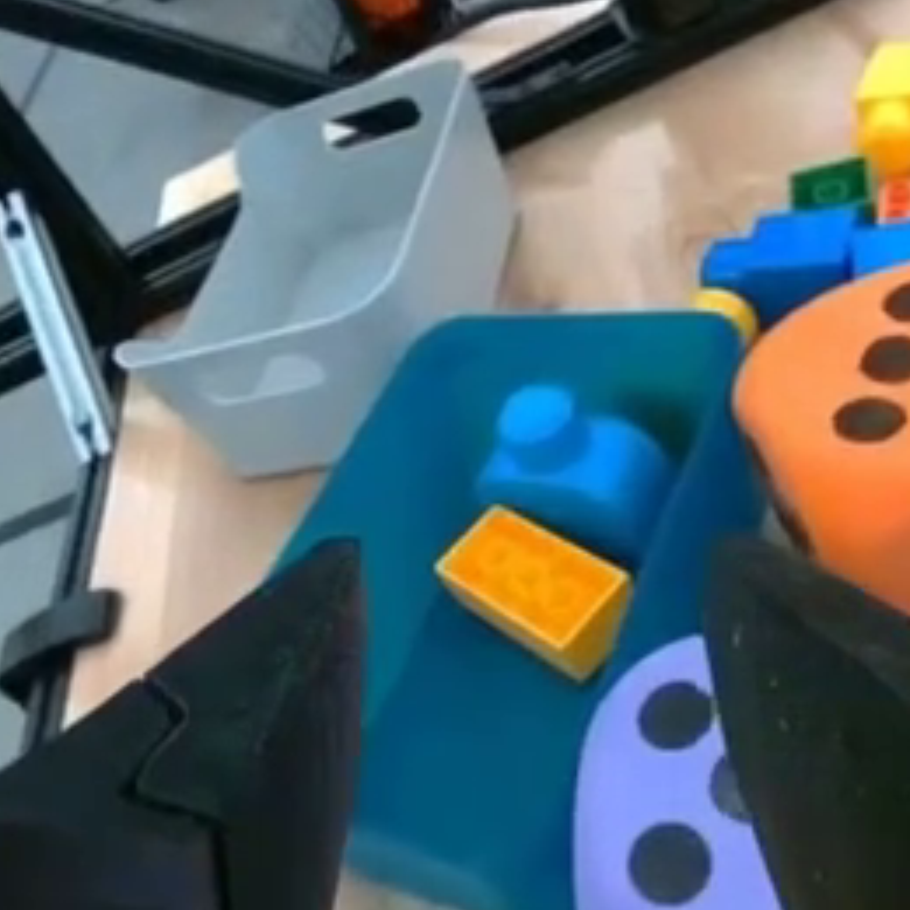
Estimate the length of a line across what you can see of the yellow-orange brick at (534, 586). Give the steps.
Actual size ≈ 3.5 cm
Edge pixels: (505, 636), (563, 540)
Size in pixels = sqrt((563 - 505)^2 + (636 - 540)^2) = 112 px
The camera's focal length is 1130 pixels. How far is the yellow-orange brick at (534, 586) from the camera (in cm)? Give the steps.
Distance = focal length * actual size / size in pixels = 1130 * 3.5 / 112 = 35.3 cm
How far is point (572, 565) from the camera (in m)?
0.345
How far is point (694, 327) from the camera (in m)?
0.349
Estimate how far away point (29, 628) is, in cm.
49.6
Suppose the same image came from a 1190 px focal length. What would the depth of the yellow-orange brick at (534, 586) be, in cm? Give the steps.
Distance = focal length * actual size / size in pixels = 1190 * 3.5 / 112 = 37.2 cm
